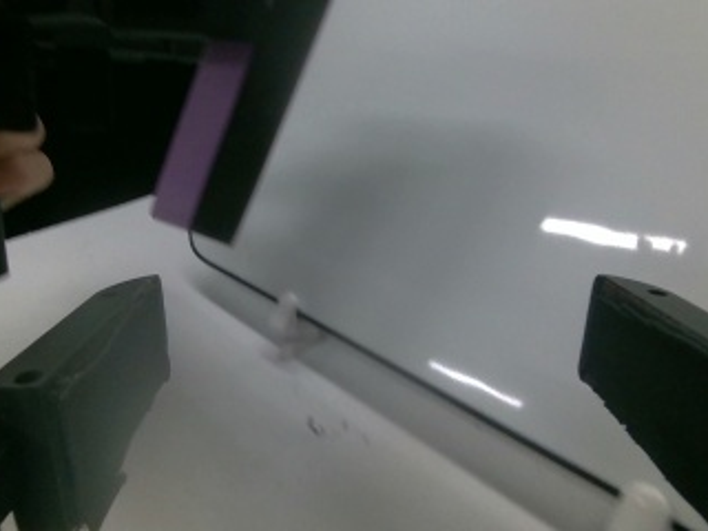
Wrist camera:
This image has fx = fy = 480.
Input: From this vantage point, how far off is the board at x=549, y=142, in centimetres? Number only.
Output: 19.5
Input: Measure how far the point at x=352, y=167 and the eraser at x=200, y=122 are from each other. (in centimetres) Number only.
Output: 12.4
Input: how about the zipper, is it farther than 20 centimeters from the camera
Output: Not in this picture.
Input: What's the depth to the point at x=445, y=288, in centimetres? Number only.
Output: 20.3
